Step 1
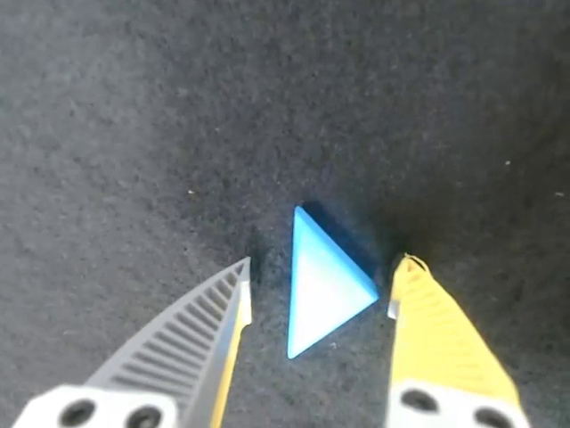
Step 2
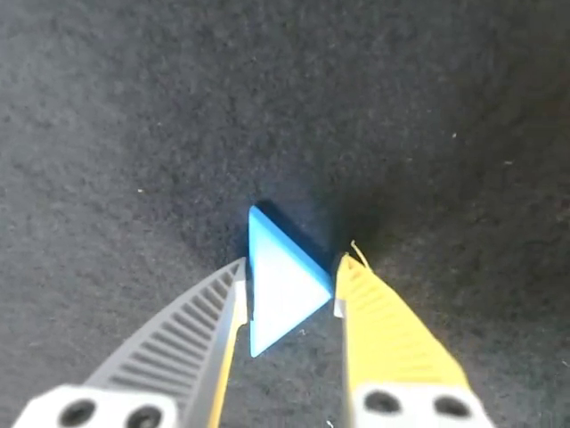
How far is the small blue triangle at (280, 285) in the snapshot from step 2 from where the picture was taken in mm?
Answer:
about 111mm
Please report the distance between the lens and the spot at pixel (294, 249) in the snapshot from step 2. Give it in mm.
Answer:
about 109mm
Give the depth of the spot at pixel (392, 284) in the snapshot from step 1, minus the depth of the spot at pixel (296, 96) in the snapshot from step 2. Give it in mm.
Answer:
21mm
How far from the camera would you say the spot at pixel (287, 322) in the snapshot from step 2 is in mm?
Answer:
about 114mm
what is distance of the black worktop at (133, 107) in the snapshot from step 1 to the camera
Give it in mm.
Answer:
about 97mm
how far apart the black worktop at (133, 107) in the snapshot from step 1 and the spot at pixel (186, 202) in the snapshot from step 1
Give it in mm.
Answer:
about 26mm
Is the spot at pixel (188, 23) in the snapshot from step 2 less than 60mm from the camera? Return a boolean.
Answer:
false
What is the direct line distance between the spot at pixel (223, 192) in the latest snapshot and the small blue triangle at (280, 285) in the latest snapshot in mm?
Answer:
about 30mm
